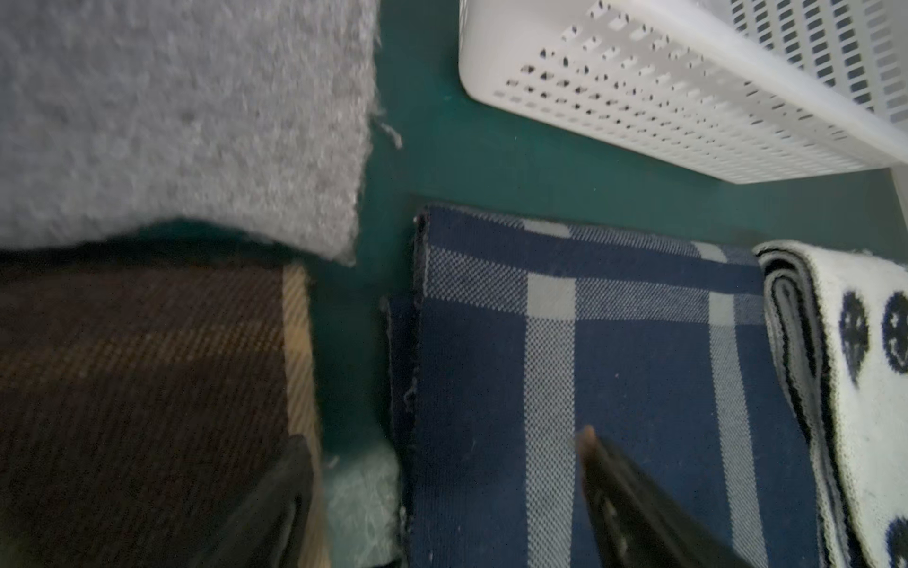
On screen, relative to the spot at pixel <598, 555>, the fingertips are higher.
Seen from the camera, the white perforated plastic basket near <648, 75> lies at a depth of 0.14 m.
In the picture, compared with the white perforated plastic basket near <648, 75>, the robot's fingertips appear lower.
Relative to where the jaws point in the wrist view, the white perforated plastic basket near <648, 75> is 0.10 m up.
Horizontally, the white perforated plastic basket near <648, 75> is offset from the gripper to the right.
